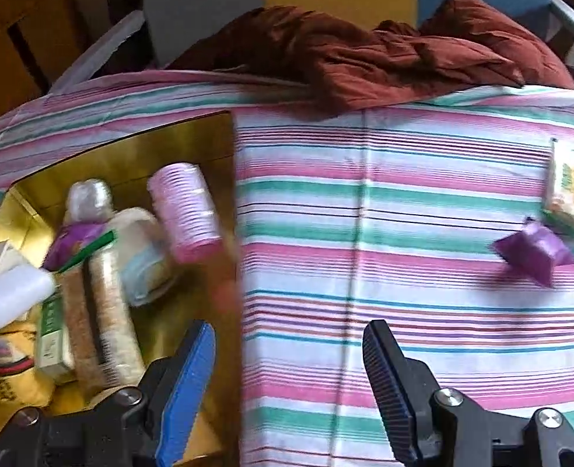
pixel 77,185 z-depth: 299 mm
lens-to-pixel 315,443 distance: 182 mm
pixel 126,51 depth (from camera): 907 mm
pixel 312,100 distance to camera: 373 mm
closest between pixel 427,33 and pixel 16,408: Pixel 16,408
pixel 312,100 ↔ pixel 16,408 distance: 397 mm
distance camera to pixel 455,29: 502 mm
